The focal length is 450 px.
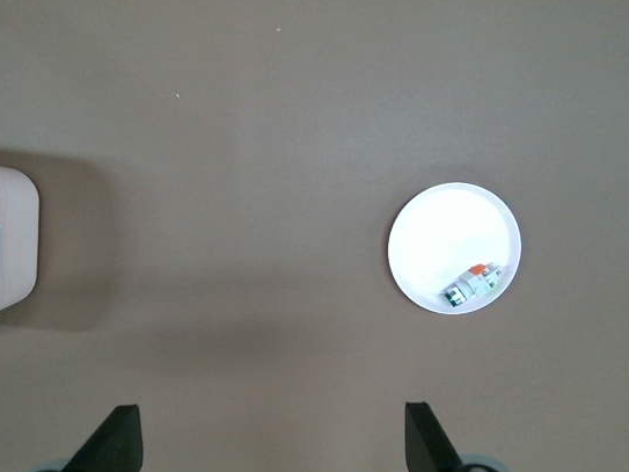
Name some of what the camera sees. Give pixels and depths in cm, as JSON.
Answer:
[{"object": "white plate", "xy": [439, 242], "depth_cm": 64.0}]

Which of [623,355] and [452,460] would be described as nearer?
[452,460]

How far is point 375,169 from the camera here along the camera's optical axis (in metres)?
0.637

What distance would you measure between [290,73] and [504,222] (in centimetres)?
36.4

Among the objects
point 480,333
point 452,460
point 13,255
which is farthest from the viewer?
point 480,333

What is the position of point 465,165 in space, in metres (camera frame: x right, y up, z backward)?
(0.211, 0.099, -0.636)

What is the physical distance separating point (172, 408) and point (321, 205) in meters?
0.382

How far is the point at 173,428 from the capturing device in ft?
2.203

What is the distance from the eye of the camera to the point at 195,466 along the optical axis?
676mm

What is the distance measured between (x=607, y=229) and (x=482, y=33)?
32.6 centimetres

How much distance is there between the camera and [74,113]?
0.633 meters

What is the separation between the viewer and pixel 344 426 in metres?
0.669

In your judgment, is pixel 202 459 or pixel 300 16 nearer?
pixel 300 16

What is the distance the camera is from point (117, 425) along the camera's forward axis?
5.13 inches

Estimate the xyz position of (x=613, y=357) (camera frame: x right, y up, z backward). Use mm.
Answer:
(437, -178, -657)

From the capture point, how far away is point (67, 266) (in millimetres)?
651

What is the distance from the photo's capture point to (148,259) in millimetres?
650

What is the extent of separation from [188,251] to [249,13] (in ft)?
1.124
